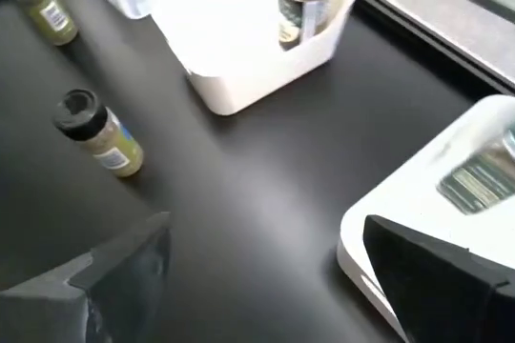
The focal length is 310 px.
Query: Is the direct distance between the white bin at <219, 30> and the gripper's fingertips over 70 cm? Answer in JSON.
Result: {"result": false}
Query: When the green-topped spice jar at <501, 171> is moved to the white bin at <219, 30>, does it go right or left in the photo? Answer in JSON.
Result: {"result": "left"}
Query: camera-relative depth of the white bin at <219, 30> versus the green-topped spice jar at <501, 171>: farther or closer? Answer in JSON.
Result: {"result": "farther"}
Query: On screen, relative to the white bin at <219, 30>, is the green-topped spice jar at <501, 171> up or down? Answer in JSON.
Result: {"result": "down"}
